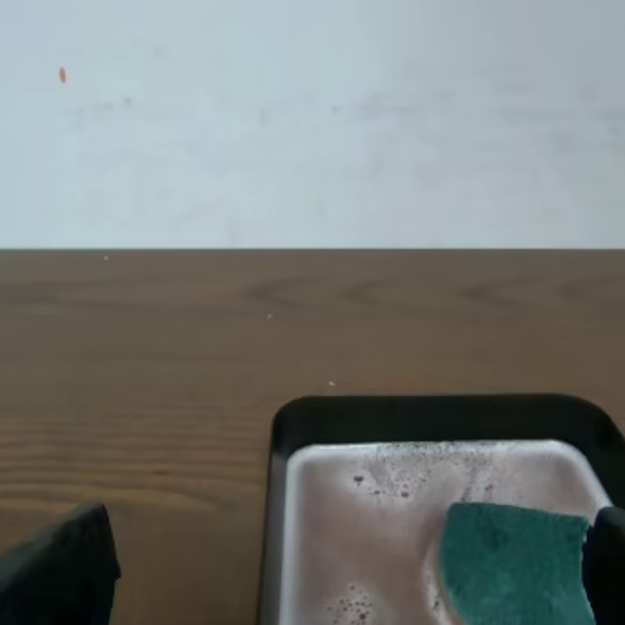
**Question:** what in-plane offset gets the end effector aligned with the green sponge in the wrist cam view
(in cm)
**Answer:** right 7.1 / down 12.8

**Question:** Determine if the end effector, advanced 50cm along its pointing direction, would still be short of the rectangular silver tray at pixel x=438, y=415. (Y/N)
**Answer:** N

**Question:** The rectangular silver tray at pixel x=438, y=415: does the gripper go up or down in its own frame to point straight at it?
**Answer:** down

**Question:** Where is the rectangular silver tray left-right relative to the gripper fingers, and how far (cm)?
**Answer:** right 5.0

